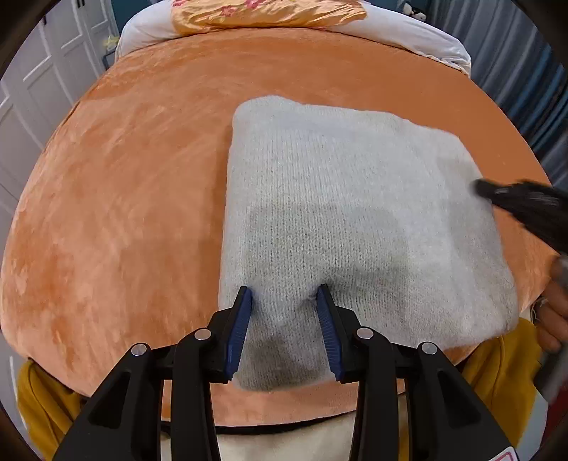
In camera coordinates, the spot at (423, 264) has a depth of 128 millimetres.
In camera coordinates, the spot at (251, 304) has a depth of 112 millimetres.
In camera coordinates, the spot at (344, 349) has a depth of 69 millimetres.
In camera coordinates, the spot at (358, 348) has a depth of 69 millimetres.
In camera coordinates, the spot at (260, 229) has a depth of 129 millimetres.
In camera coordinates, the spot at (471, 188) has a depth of 162 millimetres.
